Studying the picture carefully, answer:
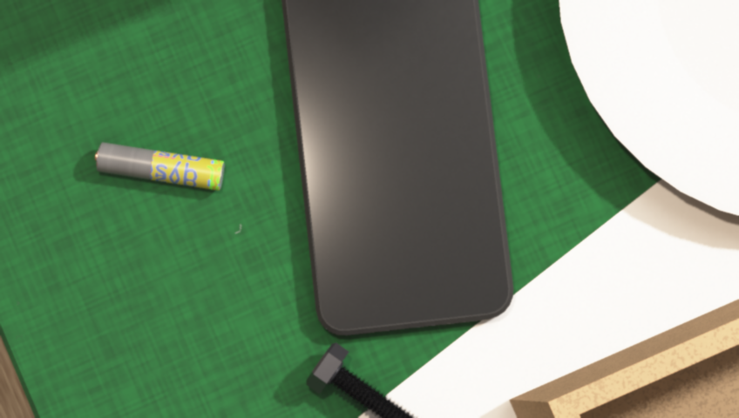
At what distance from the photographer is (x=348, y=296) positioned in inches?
23.74

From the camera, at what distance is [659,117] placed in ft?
1.990

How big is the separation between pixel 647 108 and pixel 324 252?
0.124 m

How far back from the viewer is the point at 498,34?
2.041 ft

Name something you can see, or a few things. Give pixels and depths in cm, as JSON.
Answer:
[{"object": "battery", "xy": [159, 165], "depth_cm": 60.5}]

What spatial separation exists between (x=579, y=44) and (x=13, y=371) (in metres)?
0.995

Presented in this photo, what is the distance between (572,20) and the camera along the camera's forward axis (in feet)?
1.987

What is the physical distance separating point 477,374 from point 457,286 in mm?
33

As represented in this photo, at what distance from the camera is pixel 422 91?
611mm

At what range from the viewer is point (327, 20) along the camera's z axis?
61.3 centimetres

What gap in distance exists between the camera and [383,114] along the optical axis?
2.001 feet

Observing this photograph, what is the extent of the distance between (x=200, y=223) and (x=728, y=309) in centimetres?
18.7

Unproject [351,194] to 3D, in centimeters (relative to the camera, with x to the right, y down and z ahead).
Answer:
(-0.6, -0.5, 60.7)

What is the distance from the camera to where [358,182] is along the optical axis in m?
0.607

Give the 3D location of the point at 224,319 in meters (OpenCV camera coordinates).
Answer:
(-0.051, 0.039, 0.610)
